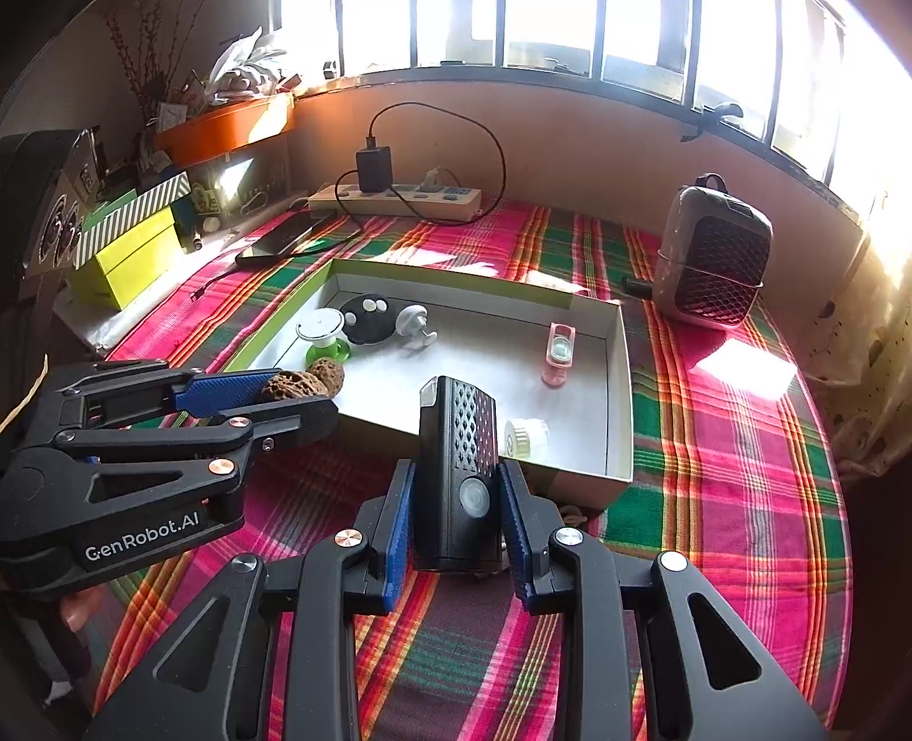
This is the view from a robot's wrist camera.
**Question:** Which has less clearance from the photo's bottom edge, the white cap at pixel [526, 438] or the dark disc? Answer in JSON.
**Answer:** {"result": "the white cap"}

**Question:** If tape were laid horizontally from the left edge of the picture, which would it reach using less tape, the white cap at pixel [526, 438] or the dark disc? Answer in JSON.
**Answer:** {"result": "the dark disc"}

**Question:** If this were one lens of a stereo pair, which would show the smaller disparity between left and right images: the black light or the pink clip? Answer in JSON.
**Answer:** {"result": "the pink clip"}

**Question:** A curtain is raised over the photo from its bottom edge. Which of the black light or the white knob gets covered first? Answer in JSON.
**Answer:** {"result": "the black light"}

**Question:** To wedge a folded napkin into the gap between the pink clip and the white knob, which side of the white knob should it go against, from the camera's view: right or left? Answer in JSON.
**Answer:** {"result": "right"}

**Question:** If the image were displayed upside down on a monitor, which of the dark disc or the white cap at pixel [526, 438] would a viewer see further down the screen? Answer in JSON.
**Answer:** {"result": "the dark disc"}

